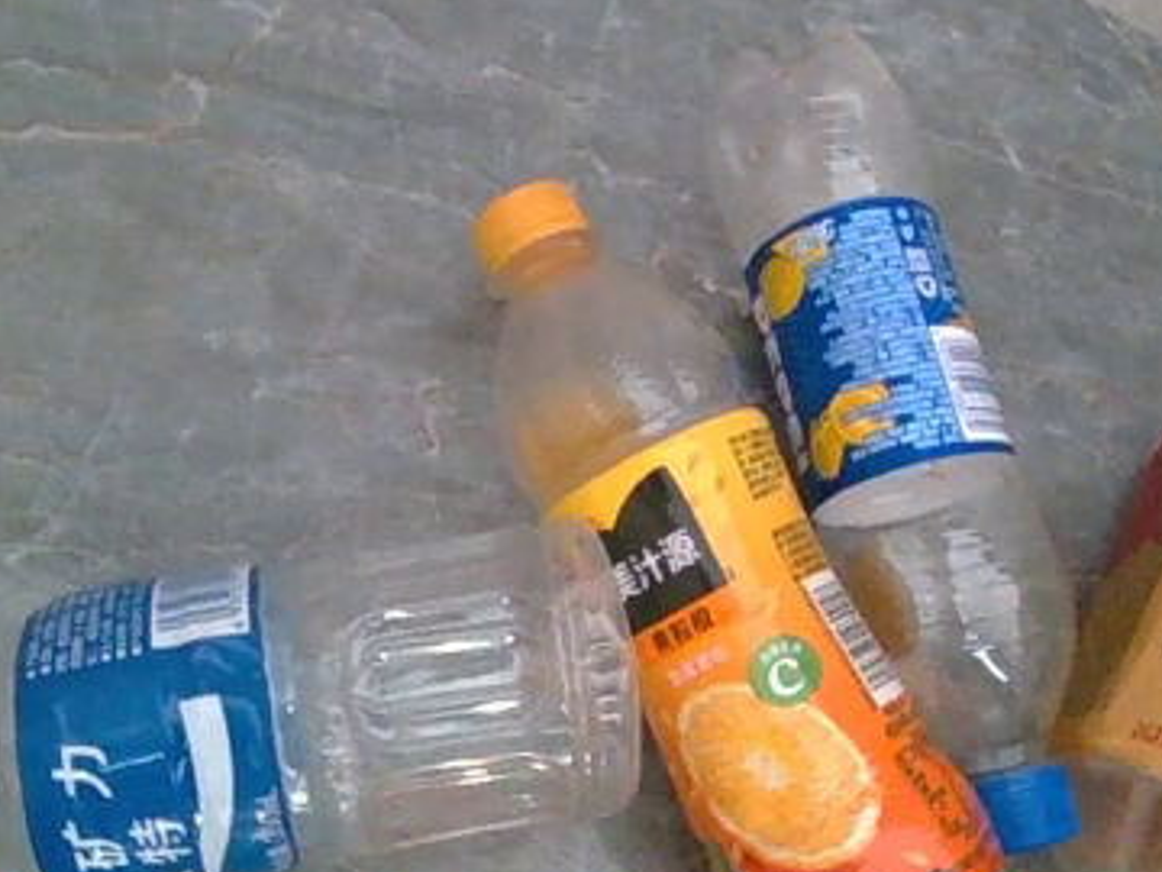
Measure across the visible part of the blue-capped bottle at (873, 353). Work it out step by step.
Physical size ≈ 22.7 cm
Edges: (777, 65), (1039, 846)
Size in pixels = √((1039 − 777)² + (846 − 65)²) = 824 px
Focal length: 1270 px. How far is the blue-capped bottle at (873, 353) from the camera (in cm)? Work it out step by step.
Distance from the camera = focal length × physical size ÷ size in pixels = 1270 × 22.7 ÷ 824 = 35.0 cm
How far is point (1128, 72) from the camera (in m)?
0.503
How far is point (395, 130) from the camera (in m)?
0.381
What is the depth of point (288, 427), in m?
0.333
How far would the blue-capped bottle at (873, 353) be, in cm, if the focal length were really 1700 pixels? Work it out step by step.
Distance from the camera = focal length × physical size ÷ size in pixels = 1700 × 22.7 ÷ 824 = 46.8 cm
